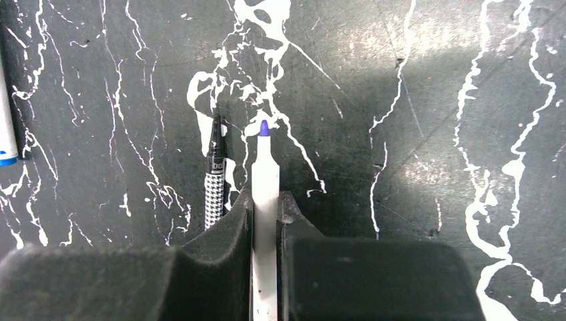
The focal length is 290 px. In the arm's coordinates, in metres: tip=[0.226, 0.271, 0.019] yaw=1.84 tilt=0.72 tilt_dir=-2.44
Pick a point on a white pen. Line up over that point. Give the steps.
White pen: at (265, 181)
Where the gripper would land: (272, 194)
Offset right in the picture ≈ 0.003 m
Offset up in the picture ≈ 0.013 m
Picture right, in the arm's axes = (cos(yaw), sin(yaw)) = (cos(1.84), sin(1.84)) = (-0.266, 0.964)
Picture up, in the arm's axes = (-sin(yaw), cos(yaw)) = (-0.964, -0.266)
Move = offset right · picture right + offset up · picture up = 0.003 · (-0.266, 0.964) + 0.013 · (-0.964, -0.266) = (-0.013, -0.001) m
Target = tip + move = (0.226, 0.271) + (-0.013, -0.001) = (0.213, 0.270) m
Distance to move = √((-0.013)² + (-0.001)²) = 0.013 m
Lined up before moving (within 0.02 m)? 0.013 < 0.02, so yes
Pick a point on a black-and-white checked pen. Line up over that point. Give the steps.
Black-and-white checked pen: at (214, 194)
Where the gripper would land: (272, 194)
Offset right in the picture ≈ -0.033 m
Offset up in the picture ≈ -0.001 m
Picture right, in the arm's axes = (cos(yaw), sin(yaw)) = (cos(1.84), sin(1.84)) = (-0.266, 0.964)
Picture up, in the arm's axes = (-sin(yaw), cos(yaw)) = (-0.964, -0.266)
Move = offset right · picture right + offset up · picture up = -0.033 · (-0.266, 0.964) + (-0.001) · (-0.964, -0.266) = (0.010, -0.032) m
Target = tip + move = (0.226, 0.271) + (0.010, -0.032) = (0.236, 0.239) m
Distance to move = √(0.010² + (-0.032)²) = 0.034 m
Lined up before moving (within 0.02 m)? 0.034 ≥ 0.02, so no
